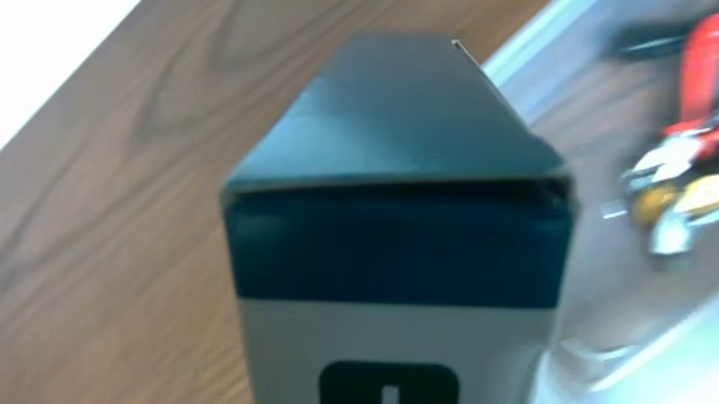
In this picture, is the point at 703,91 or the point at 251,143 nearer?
the point at 703,91

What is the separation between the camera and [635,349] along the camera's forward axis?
0.985 feet

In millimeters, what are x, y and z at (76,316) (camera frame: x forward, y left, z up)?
(453, 240, -98)

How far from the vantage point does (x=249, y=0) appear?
0.433 metres

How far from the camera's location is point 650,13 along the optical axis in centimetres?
32.3

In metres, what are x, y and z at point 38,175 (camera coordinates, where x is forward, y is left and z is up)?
(0.488, 0.287, 0.024)

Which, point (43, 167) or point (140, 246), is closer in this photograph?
point (140, 246)

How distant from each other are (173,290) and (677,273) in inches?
14.43

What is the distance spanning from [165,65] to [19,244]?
0.694 ft

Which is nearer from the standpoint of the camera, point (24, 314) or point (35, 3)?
point (35, 3)

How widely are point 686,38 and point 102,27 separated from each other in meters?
0.462

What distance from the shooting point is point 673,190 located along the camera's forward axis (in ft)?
1.000

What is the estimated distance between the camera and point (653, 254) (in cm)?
30.4

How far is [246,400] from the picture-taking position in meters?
0.388

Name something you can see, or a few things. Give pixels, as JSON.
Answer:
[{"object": "blue-and-white cardboard box", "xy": [398, 281]}]

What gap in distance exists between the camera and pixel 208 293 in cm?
41.1

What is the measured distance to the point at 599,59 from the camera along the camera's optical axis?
33.1 cm

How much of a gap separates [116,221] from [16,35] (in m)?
0.162
